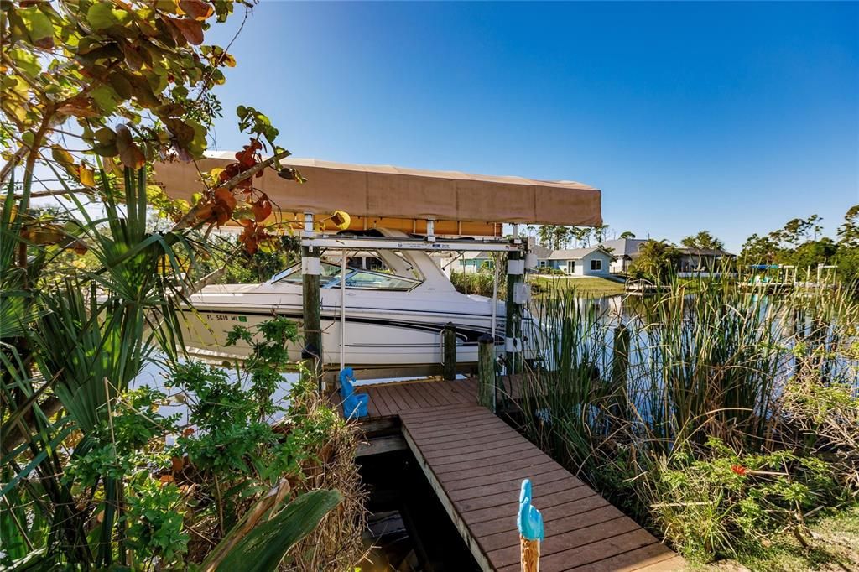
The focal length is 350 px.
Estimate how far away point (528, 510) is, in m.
1.248
